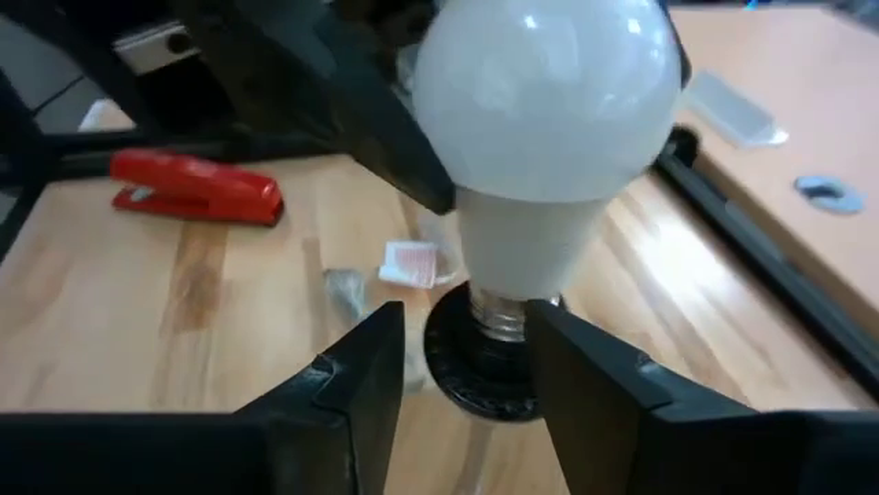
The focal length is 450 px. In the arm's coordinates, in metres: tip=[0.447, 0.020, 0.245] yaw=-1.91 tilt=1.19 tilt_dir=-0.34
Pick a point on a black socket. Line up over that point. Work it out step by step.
Black socket: at (474, 365)
Spot straight below the gripper: (470, 403)
Gap right in the picture ~ 0.001 m
Gap up in the picture ~ 0.011 m
Picture right, in the arm's axes = (cos(yaw), sin(yaw)) = (cos(-1.91), sin(-1.91)) = (-0.333, -0.943)
Picture up, in the arm's axes = (-sin(yaw), cos(yaw)) = (0.943, -0.333)
Move = gap right * picture right + gap up * picture up = 0.001 * (-0.333, -0.943) + 0.011 * (0.943, -0.333) = (0.010, -0.005) m
Target = tip + move = (0.447, 0.020) + (0.010, -0.005) = (0.457, 0.015) m
Distance to move = sqrt(0.010**2 + (-0.005)**2) = 0.011 m
Lined up before the move (within 0.02 m)? 0.011 < 0.02, so yes
